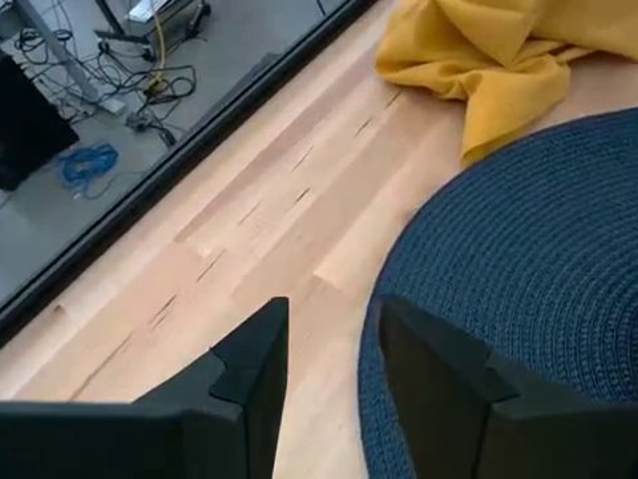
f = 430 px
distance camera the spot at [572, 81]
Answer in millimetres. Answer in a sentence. The depth of the spot at [572, 81] is 352 millimetres.
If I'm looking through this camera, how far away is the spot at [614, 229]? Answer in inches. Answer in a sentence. Along the camera's viewing axis, the spot at [614, 229] is 10 inches out.
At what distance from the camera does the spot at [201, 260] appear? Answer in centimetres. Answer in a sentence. Seen from the camera, the spot at [201, 260] lies at a depth of 34 centimetres.
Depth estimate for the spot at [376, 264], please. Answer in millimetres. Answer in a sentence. From where the picture was taken, the spot at [376, 264] is about 294 millimetres away.
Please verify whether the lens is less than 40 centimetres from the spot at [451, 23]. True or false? true
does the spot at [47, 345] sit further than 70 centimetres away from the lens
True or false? false
